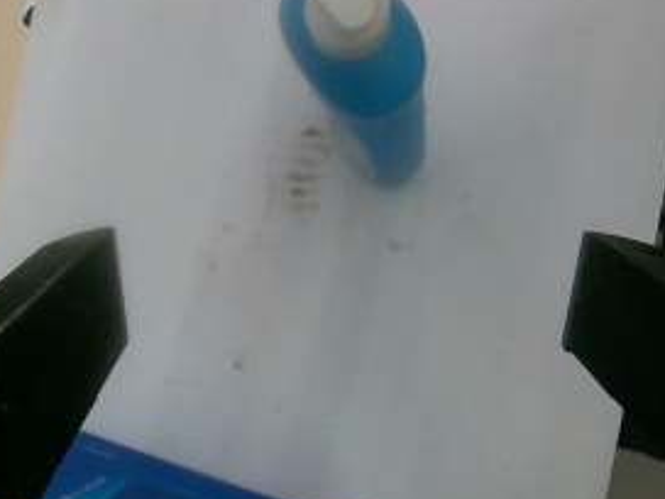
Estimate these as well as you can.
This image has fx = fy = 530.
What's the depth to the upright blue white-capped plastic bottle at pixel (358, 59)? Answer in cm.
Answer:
20.5
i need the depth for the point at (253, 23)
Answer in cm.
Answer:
40.6
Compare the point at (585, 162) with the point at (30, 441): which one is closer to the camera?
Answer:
point at (30, 441)
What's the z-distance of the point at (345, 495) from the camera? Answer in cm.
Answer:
37.6
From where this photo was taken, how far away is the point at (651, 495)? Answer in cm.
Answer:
92.5
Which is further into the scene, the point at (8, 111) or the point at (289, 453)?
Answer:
point at (8, 111)
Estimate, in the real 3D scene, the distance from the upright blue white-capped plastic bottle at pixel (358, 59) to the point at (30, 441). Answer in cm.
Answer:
17.6
